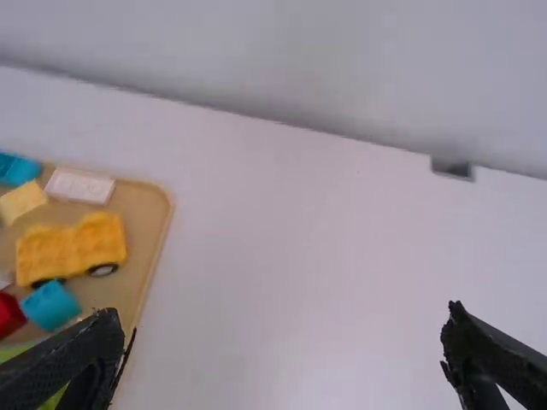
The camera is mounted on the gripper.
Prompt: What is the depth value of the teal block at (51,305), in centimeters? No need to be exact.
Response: I'd say 29 cm.

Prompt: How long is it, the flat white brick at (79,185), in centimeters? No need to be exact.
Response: Around 7 cm, longest side.

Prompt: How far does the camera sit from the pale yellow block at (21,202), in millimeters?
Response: It's 334 mm away.

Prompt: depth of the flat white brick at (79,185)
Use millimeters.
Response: That's 363 mm.

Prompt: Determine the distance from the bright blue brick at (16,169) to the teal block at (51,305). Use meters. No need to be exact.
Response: approx 0.16 m

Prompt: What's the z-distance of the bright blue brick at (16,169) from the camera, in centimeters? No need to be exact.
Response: The camera is 35 cm from the bright blue brick at (16,169).

